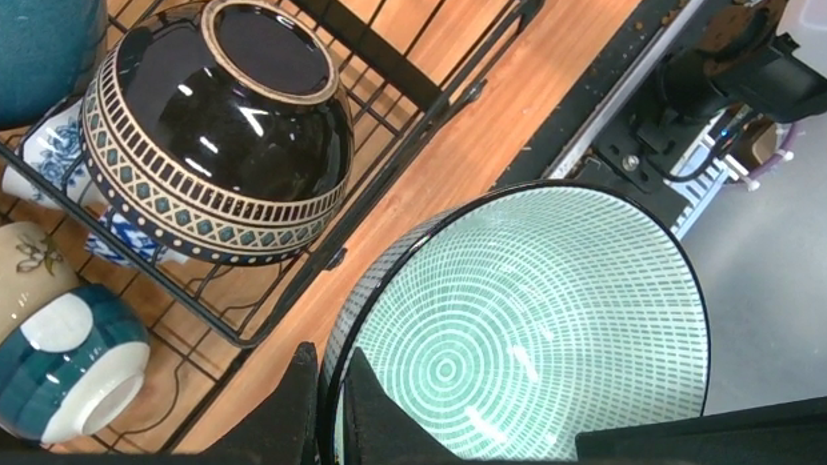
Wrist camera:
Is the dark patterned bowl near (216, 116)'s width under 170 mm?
Yes

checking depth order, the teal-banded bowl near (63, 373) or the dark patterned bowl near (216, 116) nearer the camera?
The dark patterned bowl sits closer.

